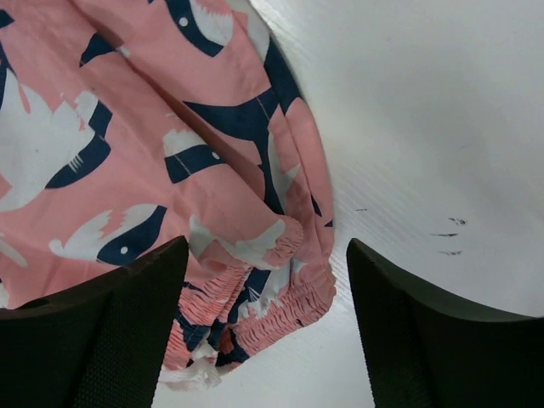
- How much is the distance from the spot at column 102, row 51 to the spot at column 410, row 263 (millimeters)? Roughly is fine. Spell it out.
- Two hundred sixteen millimetres.
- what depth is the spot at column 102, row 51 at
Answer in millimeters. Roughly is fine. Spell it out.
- One hundred sixty millimetres.
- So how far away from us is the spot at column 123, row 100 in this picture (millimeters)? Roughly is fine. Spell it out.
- One hundred fifty-eight millimetres.
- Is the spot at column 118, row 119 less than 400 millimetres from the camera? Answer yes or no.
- Yes.
